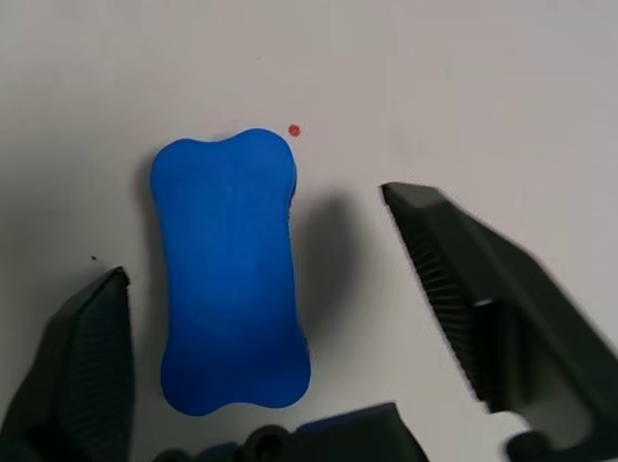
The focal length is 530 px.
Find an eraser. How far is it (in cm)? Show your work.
Pixel: (229, 270)
Edge pixels: (166, 276), (293, 267)
Size in pixels = √((293 - 166)² + (276 - 267)²) = 127 px
Real size ≈ 3.5 cm
Depth = focal length · real size / size in pixels = 530 · 3.5 / 127 = 14.6 cm
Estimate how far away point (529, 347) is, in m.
0.079
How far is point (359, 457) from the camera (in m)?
0.063
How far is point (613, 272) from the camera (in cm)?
17.5
